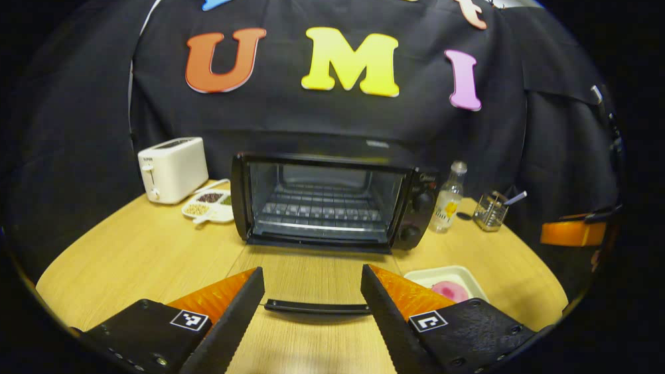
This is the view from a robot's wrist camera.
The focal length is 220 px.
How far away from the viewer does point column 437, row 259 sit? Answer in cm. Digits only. 35.5
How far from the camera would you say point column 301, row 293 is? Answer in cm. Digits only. 27.0
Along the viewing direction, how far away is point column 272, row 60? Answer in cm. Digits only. 52.9
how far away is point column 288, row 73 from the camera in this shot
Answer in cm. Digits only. 55.6
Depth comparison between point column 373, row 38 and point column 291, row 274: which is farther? point column 373, row 38
